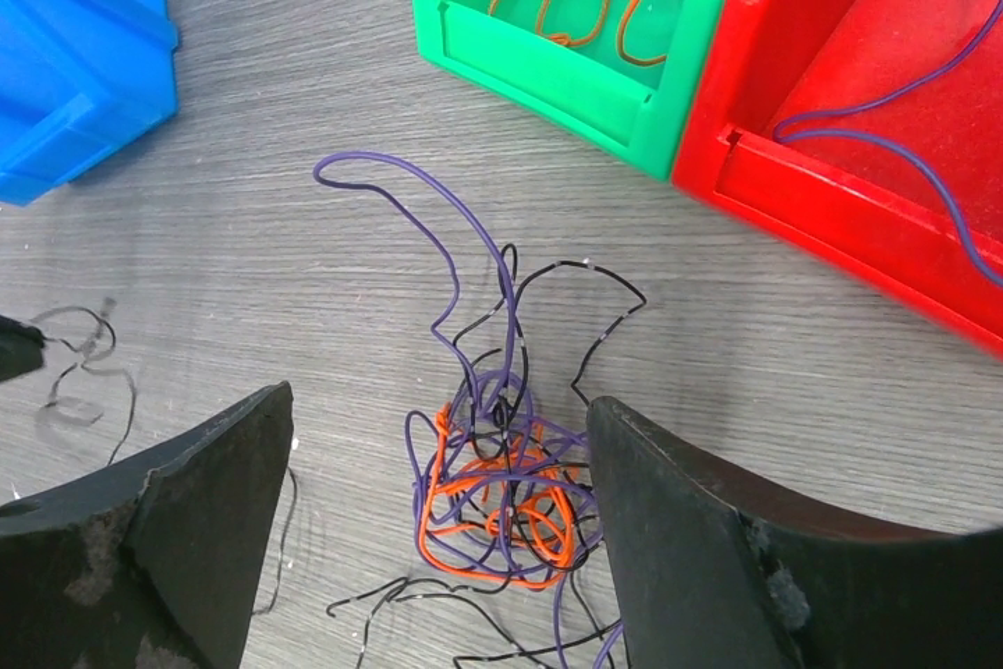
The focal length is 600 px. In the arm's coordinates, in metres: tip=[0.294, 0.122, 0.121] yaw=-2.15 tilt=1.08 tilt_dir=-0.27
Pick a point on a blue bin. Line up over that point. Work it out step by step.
Blue bin: at (13, 87)
Spot straight below the gripper: (574, 406)
Error right in the image ≈ -0.381 m
Error up in the image ≈ 0.216 m
Image right, in the arm's axes = (cos(yaw), sin(yaw)) = (cos(-2.15), sin(-2.15)) = (-0.547, -0.837)
Image up, in the arm's axes = (-sin(yaw), cos(yaw)) = (0.837, -0.547)
Move = error right × image right + error up × image up = -0.381 × (-0.547, -0.837) + 0.216 × (0.837, -0.547) = (0.389, 0.201) m
Target = tip + move = (0.294, 0.122) + (0.389, 0.201) = (0.683, 0.323) m
Distance to move = √(0.389² + 0.201²) = 0.438 m
Already lined up (within 0.02 m)? 0.438 ≥ 0.02, so no
